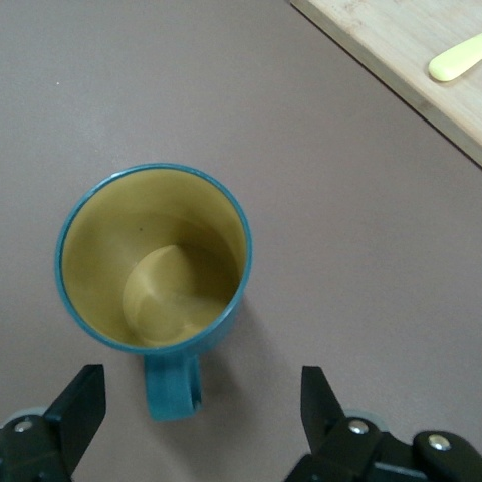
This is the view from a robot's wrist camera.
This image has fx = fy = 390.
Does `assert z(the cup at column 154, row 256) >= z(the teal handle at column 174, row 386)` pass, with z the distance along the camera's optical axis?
yes

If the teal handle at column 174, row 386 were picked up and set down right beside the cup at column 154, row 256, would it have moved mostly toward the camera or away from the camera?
away from the camera

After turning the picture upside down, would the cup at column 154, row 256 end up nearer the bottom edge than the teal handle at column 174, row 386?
yes

